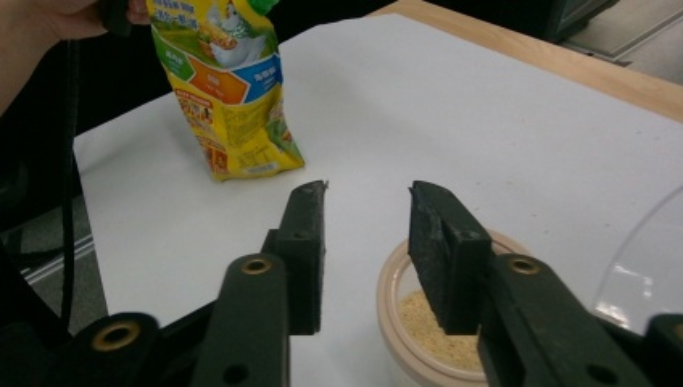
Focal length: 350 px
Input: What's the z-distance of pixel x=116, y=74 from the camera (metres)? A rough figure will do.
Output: 0.94 metres
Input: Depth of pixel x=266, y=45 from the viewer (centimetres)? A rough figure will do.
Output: 26 centimetres
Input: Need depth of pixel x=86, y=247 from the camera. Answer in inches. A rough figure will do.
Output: 48 inches
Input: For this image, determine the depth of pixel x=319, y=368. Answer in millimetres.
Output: 233 millimetres
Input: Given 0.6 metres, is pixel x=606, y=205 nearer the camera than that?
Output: Yes
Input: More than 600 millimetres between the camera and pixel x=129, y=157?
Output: No
